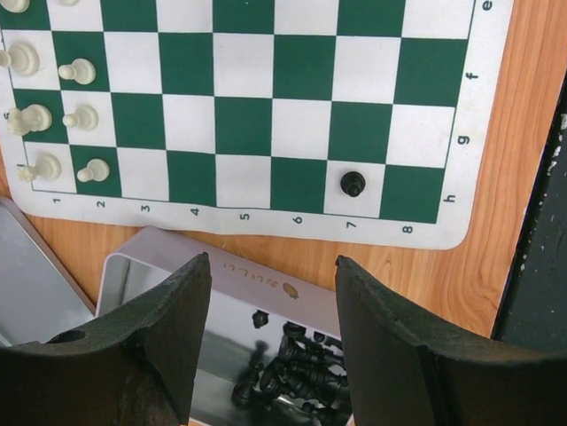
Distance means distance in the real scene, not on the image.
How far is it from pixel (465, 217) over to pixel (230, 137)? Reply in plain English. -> I get 0.162 metres.
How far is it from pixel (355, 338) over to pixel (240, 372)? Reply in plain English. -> I get 0.237 metres.
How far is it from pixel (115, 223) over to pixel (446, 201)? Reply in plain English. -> I get 0.236 metres.
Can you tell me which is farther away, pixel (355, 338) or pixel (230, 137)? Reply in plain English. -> Pixel (230, 137), I'd say.
